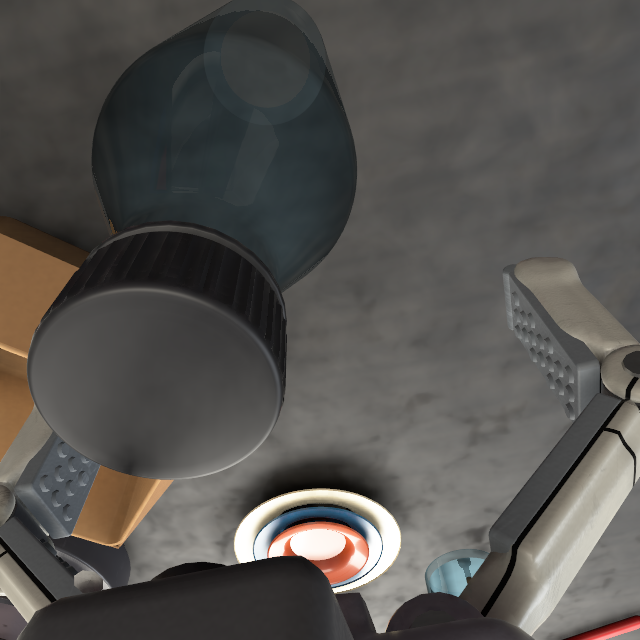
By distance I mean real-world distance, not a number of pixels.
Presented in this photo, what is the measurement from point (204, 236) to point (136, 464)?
0.035m

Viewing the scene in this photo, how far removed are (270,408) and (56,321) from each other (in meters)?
0.029

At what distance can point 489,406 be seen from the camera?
47.7 cm

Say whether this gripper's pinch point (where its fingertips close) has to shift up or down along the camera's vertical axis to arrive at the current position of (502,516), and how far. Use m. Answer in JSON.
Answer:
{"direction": "down", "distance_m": 0.020}

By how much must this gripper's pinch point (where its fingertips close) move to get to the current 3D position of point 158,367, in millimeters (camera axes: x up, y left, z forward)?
(-1, 16, -56)

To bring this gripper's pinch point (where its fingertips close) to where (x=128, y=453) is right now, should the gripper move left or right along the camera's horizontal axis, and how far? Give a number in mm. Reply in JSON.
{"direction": "left", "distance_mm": 23}

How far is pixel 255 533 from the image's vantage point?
53.1 cm

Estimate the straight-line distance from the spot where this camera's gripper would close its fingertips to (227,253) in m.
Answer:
0.052

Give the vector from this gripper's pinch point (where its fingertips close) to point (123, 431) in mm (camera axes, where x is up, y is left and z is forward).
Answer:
(-11, 23, -51)

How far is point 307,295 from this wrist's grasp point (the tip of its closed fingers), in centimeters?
28.5

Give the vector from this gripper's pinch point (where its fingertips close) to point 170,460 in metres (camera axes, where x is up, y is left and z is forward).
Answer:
(-0.015, 0.017, -0.047)

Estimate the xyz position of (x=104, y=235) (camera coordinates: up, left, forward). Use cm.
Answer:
(5.7, 14.6, 38.3)

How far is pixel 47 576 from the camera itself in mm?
82

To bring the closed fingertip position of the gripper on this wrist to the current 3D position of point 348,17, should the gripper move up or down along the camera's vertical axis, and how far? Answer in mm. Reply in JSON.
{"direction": "up", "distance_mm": 175}

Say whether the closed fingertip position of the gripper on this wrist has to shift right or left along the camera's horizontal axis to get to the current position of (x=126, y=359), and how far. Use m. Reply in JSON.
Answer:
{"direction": "left", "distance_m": 0.020}

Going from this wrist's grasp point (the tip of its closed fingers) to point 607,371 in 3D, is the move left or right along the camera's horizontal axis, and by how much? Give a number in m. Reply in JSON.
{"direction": "right", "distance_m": 0.048}

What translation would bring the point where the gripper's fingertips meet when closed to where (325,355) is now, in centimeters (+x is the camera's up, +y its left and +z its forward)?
(-2.3, -0.9, 31.4)

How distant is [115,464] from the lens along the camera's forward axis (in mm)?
82

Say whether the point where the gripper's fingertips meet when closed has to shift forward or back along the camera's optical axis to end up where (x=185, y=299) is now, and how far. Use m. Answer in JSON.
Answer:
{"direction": "back", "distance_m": 0.062}

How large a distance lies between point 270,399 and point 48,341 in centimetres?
2.9
